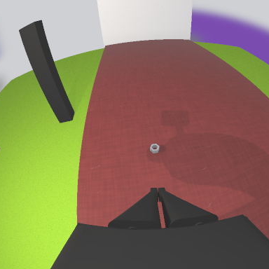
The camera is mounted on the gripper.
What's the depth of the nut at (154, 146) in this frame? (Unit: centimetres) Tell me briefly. From the viewpoint of this photo, the nut at (154, 146) is 33.4 centimetres away.
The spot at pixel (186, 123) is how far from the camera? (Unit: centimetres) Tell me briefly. From the viewpoint of this photo, the spot at pixel (186, 123) is 37.6 centimetres away.
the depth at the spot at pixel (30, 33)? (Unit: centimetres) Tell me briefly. From the lens, the spot at pixel (30, 33) is about 85.3 centimetres away.
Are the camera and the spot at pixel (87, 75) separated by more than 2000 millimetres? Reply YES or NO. YES.
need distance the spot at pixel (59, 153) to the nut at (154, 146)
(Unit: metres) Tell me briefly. The Euclidean distance from the spot at pixel (59, 153) to the nut at (154, 146) measures 1.361 metres.
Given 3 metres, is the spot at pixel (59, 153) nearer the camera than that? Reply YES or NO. YES.
